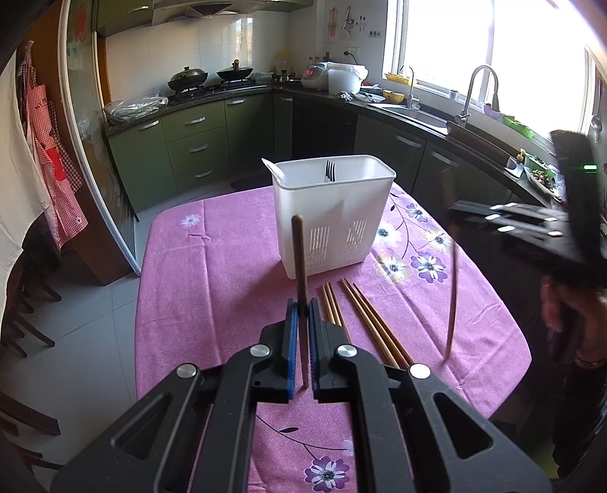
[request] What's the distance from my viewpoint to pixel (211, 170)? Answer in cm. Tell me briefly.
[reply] In this image, the depth of pixel (211, 170) is roughly 170.8 cm.
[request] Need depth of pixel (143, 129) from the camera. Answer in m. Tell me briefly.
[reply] Pixel (143, 129) sits 1.164 m from the camera.
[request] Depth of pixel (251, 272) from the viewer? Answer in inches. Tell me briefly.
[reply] Pixel (251, 272) is at a depth of 13.9 in.
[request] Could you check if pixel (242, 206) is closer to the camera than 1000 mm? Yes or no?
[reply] yes
